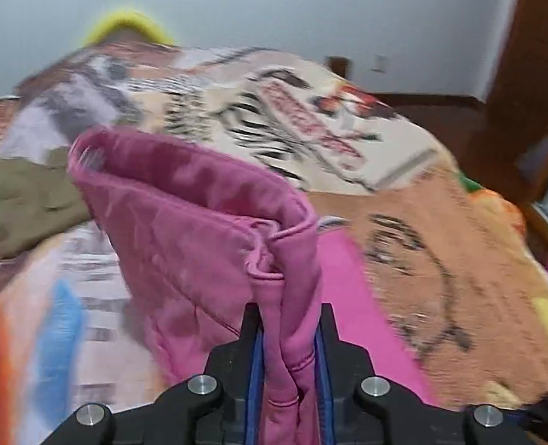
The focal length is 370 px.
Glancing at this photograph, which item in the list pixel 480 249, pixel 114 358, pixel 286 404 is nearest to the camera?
pixel 286 404

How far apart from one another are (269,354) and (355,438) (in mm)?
41

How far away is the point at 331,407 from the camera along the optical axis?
74 mm

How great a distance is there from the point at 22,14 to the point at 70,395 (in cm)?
152.4

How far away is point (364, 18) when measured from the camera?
156.8 cm

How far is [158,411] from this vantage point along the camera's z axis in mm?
68

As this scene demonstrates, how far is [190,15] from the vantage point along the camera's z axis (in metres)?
1.325

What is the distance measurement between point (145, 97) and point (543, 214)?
147.1 cm

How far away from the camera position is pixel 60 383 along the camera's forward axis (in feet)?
0.715

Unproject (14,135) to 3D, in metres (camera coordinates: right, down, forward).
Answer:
(-0.479, -0.159, 0.539)

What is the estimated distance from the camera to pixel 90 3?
3.721 ft

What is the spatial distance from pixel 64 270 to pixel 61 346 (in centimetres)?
10.2

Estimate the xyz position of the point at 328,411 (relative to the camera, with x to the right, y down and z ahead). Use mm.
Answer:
(12, 42, 74)

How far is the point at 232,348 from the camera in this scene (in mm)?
94

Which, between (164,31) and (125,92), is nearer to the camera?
(125,92)

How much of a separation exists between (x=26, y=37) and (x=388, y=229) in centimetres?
153.8

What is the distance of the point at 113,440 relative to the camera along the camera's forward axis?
63 mm

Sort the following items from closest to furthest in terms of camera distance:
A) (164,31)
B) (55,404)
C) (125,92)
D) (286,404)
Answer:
1. (286,404)
2. (55,404)
3. (125,92)
4. (164,31)

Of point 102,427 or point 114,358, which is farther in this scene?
point 114,358

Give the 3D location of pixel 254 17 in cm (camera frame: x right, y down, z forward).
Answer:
(-9.2, -88.8, 142.1)

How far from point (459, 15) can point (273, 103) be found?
1784 millimetres

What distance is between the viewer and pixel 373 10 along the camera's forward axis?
1549mm

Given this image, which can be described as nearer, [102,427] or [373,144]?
[102,427]
